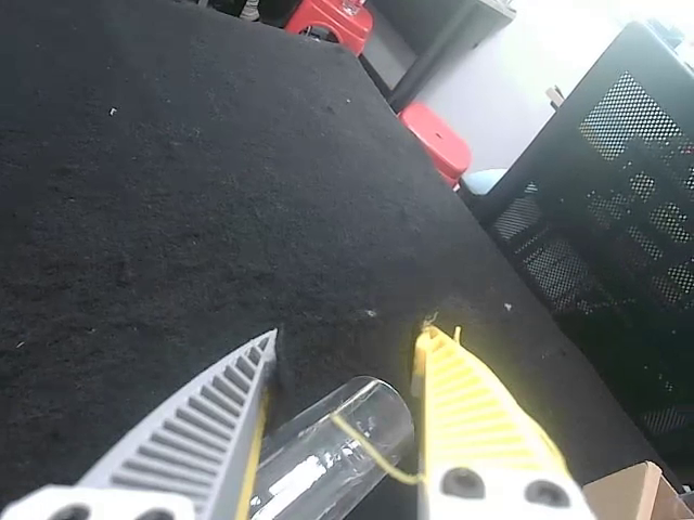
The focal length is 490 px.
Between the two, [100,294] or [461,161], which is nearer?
[100,294]

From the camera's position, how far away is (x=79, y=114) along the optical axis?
0.25 m

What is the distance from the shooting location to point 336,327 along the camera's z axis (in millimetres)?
269

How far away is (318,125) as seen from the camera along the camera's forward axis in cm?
38.4

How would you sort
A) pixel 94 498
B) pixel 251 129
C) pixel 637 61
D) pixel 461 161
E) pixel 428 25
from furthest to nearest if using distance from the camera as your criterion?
pixel 428 25
pixel 461 161
pixel 637 61
pixel 251 129
pixel 94 498

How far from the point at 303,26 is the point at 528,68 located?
630 mm

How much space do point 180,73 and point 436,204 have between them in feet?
0.73

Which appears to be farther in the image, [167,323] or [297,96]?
[297,96]

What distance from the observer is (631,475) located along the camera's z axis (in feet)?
0.91

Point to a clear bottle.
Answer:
(337, 444)

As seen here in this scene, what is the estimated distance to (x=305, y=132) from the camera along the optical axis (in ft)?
1.20

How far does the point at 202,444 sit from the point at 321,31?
1.36m

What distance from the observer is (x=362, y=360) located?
26.6cm

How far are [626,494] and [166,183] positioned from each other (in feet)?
0.97

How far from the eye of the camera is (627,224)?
508 mm

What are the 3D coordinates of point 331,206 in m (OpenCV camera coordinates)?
(-0.003, -0.032, 0.331)

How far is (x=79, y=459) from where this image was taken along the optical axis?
0.17 meters

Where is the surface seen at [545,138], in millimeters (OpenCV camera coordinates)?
(227, -125, 535)
